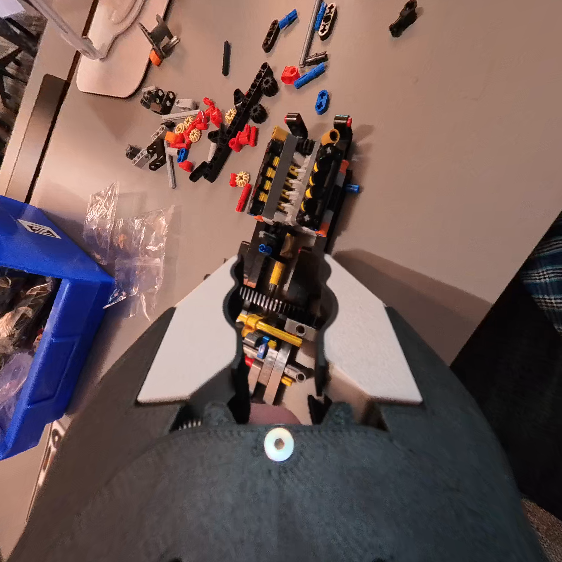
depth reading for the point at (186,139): 0.229 m
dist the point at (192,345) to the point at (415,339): 0.073 m
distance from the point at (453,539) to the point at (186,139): 0.288 m
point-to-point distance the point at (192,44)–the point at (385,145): 0.239 m
